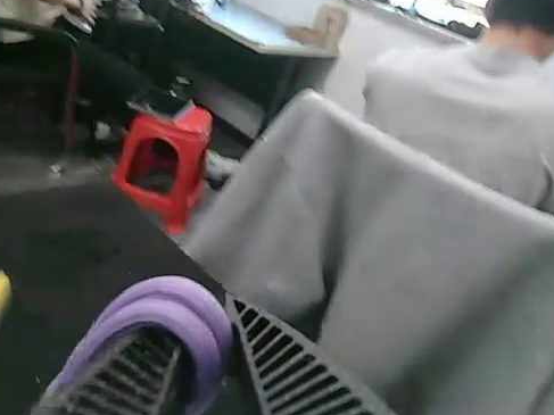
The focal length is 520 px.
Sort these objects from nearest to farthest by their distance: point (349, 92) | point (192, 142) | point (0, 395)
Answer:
point (0, 395)
point (192, 142)
point (349, 92)

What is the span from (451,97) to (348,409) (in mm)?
754

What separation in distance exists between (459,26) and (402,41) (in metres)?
0.236

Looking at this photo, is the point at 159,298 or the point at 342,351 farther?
the point at 342,351

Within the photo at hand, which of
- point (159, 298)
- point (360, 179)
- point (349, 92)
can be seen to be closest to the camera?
point (159, 298)

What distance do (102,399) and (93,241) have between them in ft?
2.014

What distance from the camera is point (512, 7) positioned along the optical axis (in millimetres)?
802

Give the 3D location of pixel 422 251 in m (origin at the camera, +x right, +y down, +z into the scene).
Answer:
(0.173, 0.053, 0.622)

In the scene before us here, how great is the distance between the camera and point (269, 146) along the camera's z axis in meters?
0.702

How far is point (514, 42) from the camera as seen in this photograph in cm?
81.8

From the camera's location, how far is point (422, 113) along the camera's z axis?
79.6cm

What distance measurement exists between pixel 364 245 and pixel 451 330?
0.142m

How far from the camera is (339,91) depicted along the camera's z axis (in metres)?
2.514

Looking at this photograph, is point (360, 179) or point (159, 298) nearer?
point (159, 298)

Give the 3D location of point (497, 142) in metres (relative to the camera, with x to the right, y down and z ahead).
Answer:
(0.312, -0.092, 0.750)

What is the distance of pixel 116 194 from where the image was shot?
780 millimetres

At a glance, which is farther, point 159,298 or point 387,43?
point 387,43

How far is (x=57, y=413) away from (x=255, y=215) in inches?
24.99

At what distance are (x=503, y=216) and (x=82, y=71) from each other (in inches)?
68.09

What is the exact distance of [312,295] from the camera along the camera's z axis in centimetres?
70.9

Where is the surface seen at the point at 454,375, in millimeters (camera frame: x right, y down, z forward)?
(220, 209, 650)

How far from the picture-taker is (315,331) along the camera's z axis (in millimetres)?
727

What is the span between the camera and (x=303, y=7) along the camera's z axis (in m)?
2.566
